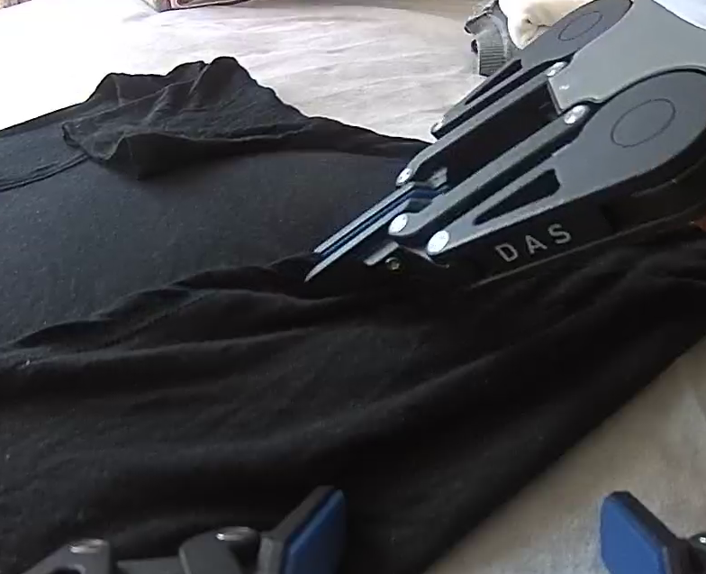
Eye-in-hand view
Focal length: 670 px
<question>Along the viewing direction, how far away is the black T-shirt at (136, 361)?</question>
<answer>roughly 19.0 centimetres</answer>
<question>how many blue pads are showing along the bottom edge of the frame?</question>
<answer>two blue pads</answer>
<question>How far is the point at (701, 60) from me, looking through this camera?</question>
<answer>roughly 14.0 centimetres</answer>
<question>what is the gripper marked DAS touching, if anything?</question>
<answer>the black fabric</answer>
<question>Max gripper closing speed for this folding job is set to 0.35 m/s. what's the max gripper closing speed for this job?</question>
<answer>The max gripper closing speed is 0.35 m/s.</answer>
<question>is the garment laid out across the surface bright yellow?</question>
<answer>No, it's black.</answer>
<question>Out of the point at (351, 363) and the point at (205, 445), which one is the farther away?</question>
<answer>the point at (351, 363)</answer>
